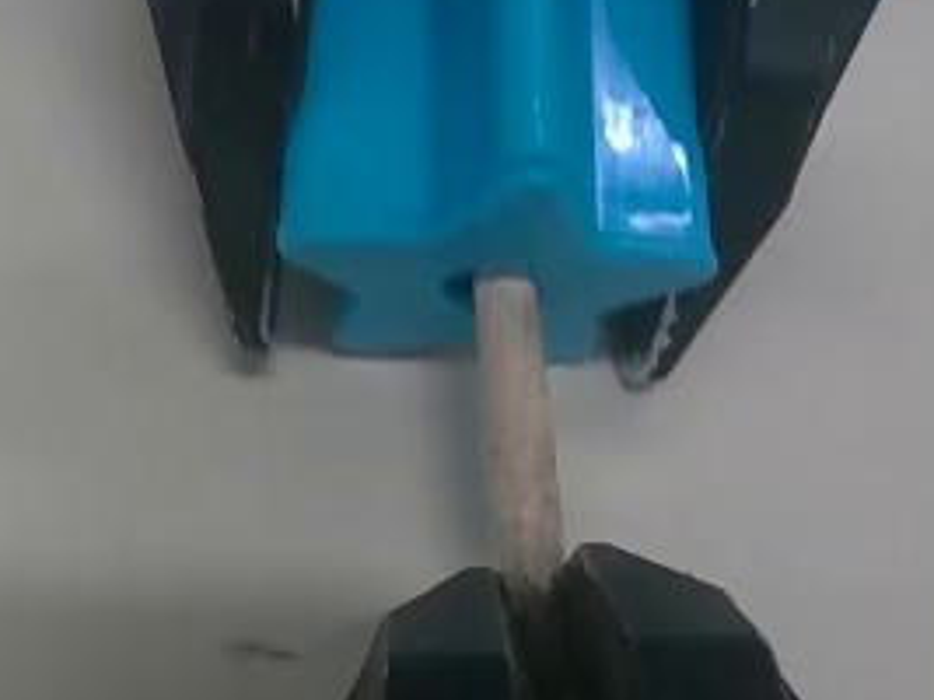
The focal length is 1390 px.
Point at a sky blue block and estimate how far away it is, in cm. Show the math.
Position in the image: (498, 113)
Edge pixels: (297, 129), (690, 87)
Span in pixels = √((690 − 297)² + (129 − 87)²) = 395 px
True span ≈ 3.0 cm
Distance from the camera = focal length × true span ÷ span in pixels = 1390 × 3.0 ÷ 395 = 10.6 cm
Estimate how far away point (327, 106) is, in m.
0.103
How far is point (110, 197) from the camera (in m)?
0.127
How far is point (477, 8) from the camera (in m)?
0.101
